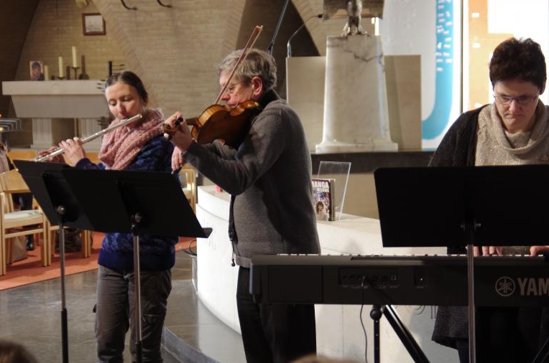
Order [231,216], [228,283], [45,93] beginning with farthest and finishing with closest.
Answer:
1. [45,93]
2. [228,283]
3. [231,216]

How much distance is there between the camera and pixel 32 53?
17.9 meters

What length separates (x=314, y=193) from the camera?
4239 mm

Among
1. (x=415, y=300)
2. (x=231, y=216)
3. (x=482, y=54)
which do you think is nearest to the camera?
(x=415, y=300)

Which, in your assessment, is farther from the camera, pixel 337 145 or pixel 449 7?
pixel 449 7

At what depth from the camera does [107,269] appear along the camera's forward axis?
10.5ft

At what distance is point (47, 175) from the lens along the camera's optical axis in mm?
2851

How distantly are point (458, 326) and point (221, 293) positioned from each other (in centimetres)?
297

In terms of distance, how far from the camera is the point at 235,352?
14.7ft

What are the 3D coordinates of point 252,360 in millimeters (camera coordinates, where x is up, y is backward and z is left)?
(-631, -2861, 77)

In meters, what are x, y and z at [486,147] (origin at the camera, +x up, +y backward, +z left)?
(0.10, -2.34, -0.61)

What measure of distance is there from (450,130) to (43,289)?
5222mm

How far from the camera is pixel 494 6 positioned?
743cm

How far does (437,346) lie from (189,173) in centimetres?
698

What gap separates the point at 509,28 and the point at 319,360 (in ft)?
22.1

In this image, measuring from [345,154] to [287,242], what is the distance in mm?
3653

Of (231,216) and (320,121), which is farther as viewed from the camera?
(320,121)

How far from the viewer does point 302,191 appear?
2.76m

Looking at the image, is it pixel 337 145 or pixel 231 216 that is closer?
pixel 231 216

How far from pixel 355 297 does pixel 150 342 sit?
134cm

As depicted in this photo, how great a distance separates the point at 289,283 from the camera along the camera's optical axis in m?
2.22

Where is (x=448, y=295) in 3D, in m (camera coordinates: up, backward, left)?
(-0.30, -2.16, -0.46)

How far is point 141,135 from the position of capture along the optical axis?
3.15 m
